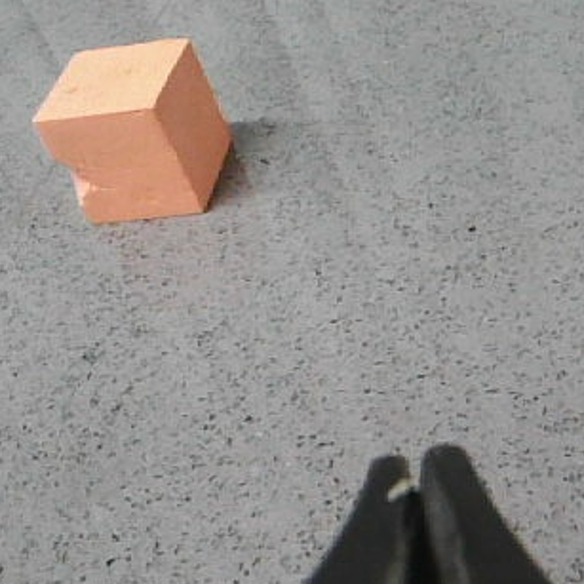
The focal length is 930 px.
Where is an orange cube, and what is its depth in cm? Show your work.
Location: (130, 116)
Edge pixels: (45, 144), (224, 120)
Size in the image = √((224 − 45)² + (144 − 120)²) = 181 px
Actual size ≈ 8.7 cm
Distance from the camera = focal length × actual size / size in the image = 930 × 8.7 / 181 = 44.7 cm
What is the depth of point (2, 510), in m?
0.340
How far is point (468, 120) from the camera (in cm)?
46.1
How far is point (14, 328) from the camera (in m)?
0.414
